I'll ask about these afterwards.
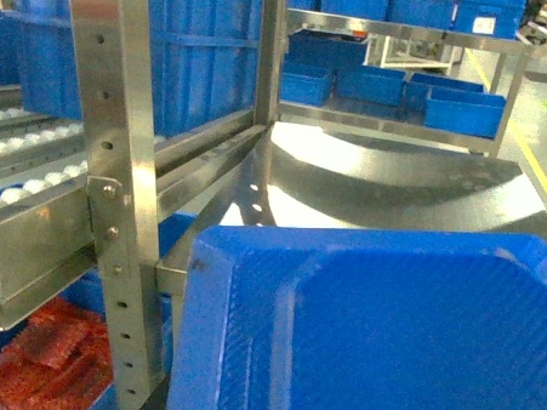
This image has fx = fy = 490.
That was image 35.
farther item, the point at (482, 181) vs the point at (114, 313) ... point at (482, 181)
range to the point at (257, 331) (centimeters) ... 7
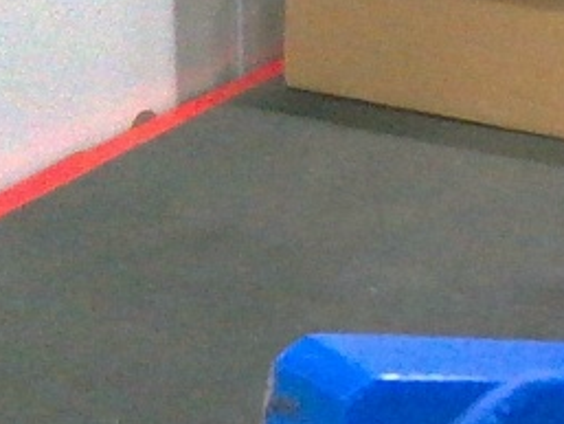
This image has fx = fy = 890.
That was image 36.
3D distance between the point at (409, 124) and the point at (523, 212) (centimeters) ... 33
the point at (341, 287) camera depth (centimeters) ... 80
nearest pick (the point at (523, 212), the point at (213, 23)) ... point at (523, 212)
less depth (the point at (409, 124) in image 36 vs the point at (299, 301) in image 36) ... point at (299, 301) in image 36
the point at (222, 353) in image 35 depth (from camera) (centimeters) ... 7
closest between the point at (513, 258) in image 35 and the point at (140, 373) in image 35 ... point at (513, 258) in image 35
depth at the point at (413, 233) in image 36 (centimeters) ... 91
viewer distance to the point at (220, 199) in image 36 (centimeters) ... 98
